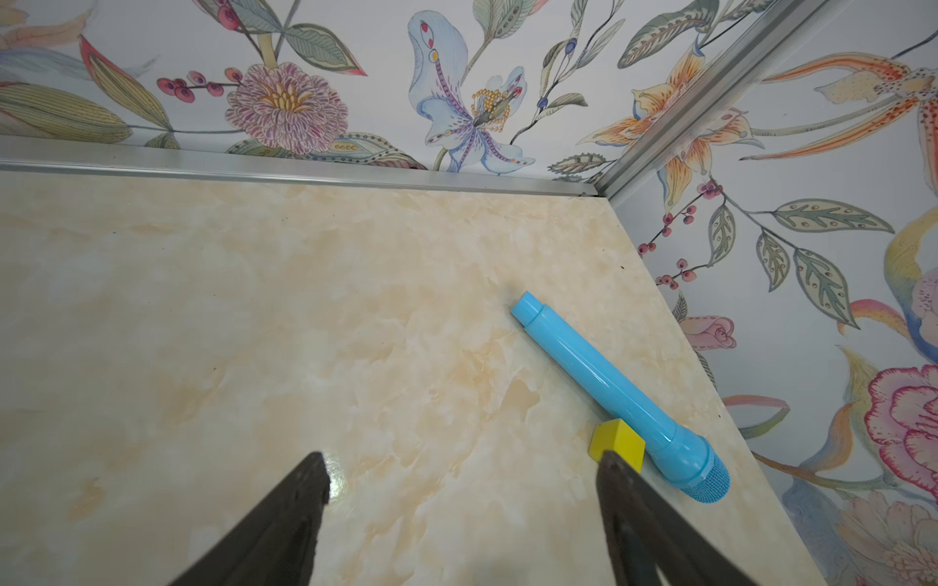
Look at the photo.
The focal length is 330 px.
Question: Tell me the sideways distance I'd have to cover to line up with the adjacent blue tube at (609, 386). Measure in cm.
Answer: Right: 12.8 cm.

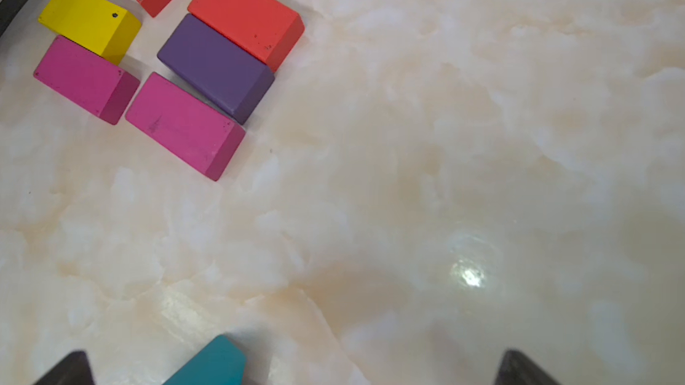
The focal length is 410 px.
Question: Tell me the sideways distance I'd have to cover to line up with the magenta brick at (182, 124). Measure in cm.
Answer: Left: 5.8 cm.

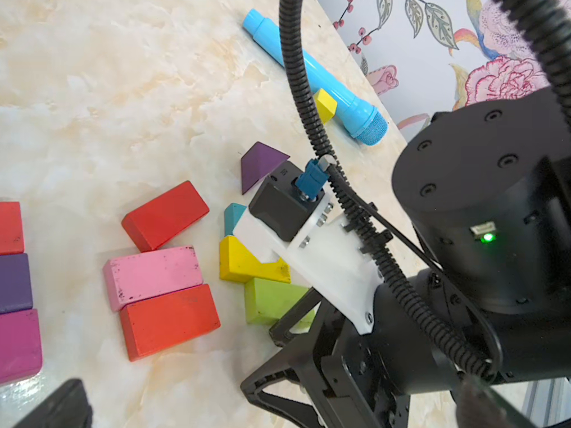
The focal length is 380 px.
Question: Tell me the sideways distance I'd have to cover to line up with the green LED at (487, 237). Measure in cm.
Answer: Right: 7.1 cm.

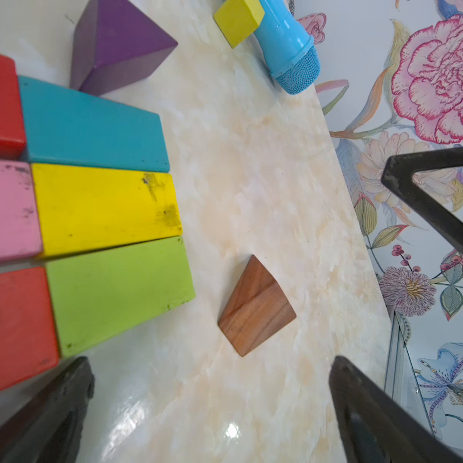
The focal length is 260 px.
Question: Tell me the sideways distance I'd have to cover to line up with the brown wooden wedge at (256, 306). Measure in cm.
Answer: Right: 2.6 cm.

